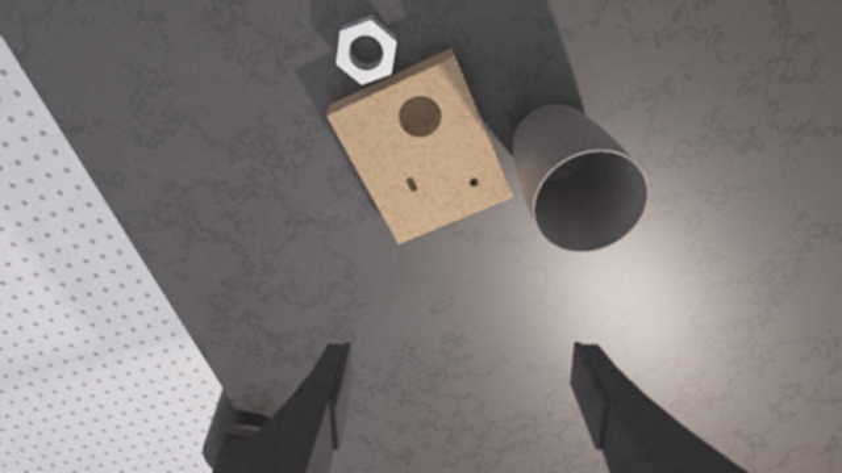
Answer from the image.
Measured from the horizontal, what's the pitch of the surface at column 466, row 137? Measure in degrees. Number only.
0
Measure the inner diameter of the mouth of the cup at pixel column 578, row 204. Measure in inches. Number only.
3
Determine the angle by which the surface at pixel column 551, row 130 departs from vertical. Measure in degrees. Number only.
3
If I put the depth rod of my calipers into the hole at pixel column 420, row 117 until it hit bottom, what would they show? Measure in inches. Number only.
1
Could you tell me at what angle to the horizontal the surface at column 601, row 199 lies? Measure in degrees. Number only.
87
